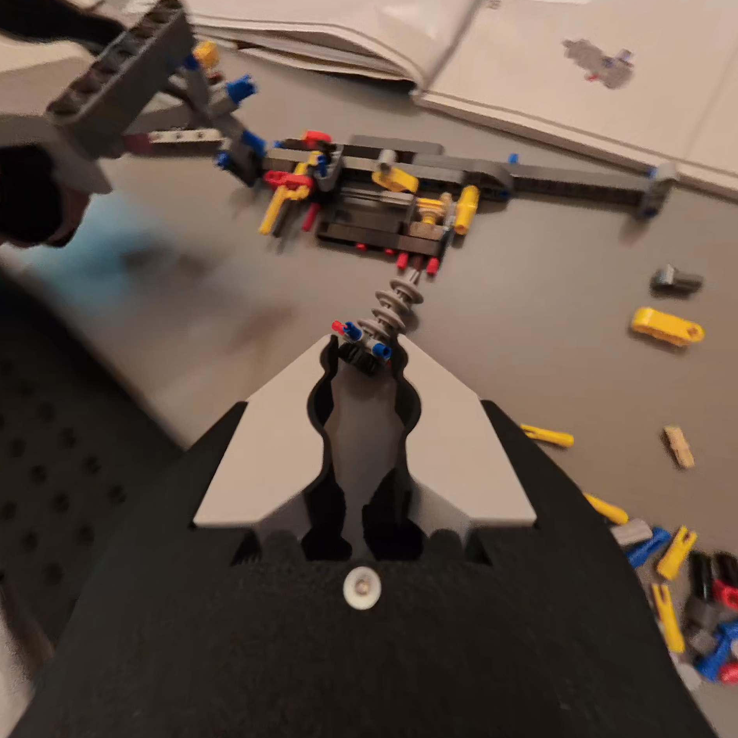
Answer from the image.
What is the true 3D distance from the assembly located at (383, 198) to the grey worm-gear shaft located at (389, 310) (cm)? About 6.8 cm apart.
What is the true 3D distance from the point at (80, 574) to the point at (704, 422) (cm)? About 28.4 cm apart.
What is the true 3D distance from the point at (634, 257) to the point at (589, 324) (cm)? About 3.9 cm apart.
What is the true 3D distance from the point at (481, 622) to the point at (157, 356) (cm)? About 20.4 cm apart.
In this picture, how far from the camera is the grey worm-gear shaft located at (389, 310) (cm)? Maybe 14.4 cm.
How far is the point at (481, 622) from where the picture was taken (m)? About 0.046 m from the camera.
